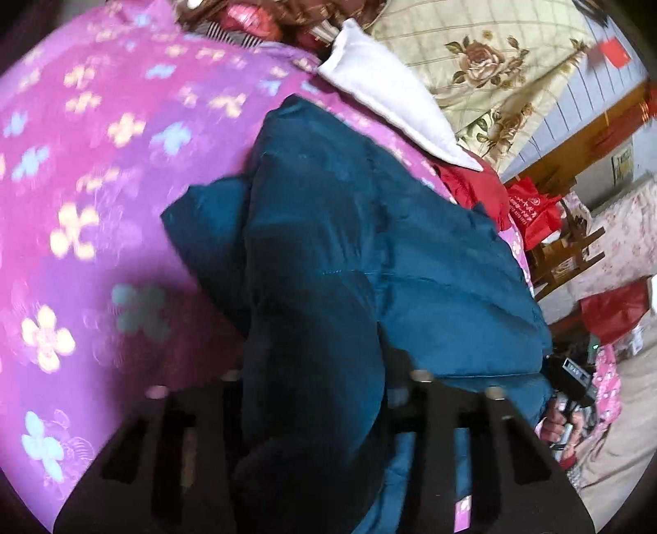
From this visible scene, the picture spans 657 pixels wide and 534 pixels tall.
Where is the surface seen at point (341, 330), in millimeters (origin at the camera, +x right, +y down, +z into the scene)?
(6, 22, 91)

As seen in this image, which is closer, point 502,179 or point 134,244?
point 134,244

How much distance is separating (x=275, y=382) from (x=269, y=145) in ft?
0.473

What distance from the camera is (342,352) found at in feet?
0.276

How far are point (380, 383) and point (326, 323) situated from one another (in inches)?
1.16

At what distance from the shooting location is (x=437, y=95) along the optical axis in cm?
62.5

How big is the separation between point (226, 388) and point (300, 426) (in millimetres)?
30

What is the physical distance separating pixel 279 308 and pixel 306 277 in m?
0.018

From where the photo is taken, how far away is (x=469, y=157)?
50.2cm

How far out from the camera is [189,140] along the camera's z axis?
0.179 m

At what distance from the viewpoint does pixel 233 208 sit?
0.479ft

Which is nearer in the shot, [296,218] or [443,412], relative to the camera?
[443,412]

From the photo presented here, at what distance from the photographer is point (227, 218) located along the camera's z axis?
0.143 meters

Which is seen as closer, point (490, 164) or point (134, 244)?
point (134, 244)

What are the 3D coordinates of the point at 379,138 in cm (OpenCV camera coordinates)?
(9.3, -22.4, 38.9)

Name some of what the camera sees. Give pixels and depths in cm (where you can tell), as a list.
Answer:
- pink flowered cover (82,164)
- large teal puffer jacket (370,247)
- cream rose quilt (493,62)
- white pillow (390,90): 39.8 cm

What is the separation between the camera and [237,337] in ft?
0.477

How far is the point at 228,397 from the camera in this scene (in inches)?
2.90
